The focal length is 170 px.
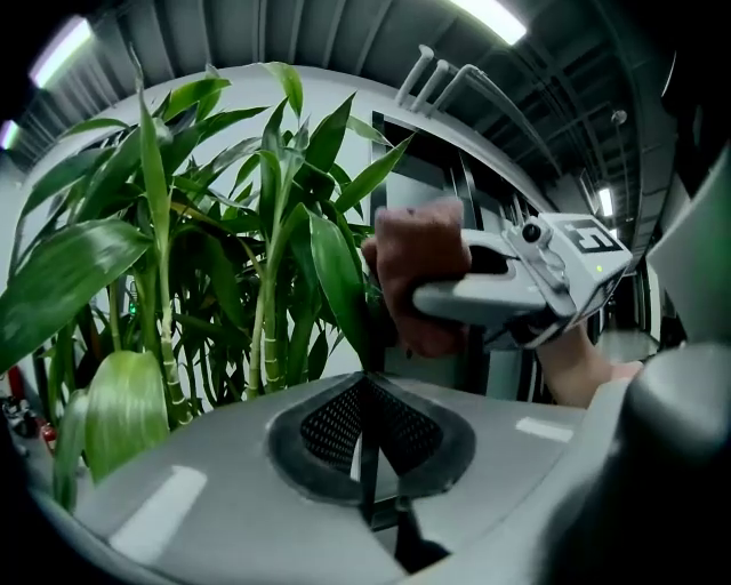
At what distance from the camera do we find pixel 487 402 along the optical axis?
53mm

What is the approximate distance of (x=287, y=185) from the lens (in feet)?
0.55

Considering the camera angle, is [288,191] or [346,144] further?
[346,144]

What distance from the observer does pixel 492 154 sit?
1.22m

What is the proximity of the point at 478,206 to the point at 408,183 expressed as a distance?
470 millimetres

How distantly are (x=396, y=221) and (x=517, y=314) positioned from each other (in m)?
0.10

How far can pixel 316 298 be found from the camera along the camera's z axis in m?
0.19

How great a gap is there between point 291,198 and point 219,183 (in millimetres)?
780

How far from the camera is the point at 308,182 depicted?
0.654 feet

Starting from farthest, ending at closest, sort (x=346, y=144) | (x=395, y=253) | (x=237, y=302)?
(x=346, y=144), (x=237, y=302), (x=395, y=253)

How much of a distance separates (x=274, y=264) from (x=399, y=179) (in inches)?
38.25

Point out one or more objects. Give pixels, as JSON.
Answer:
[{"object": "glossy blade-shaped leaf", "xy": [338, 274]}]

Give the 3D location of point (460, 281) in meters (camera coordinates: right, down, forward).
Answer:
(0.063, -0.005, 0.106)

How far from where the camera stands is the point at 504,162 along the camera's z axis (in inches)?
50.39

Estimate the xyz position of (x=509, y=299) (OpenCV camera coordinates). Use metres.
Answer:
(0.095, 0.007, 0.094)

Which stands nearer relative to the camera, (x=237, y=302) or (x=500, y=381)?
(x=237, y=302)

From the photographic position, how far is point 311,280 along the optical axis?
6.95 inches

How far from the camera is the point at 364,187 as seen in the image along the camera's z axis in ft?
0.80
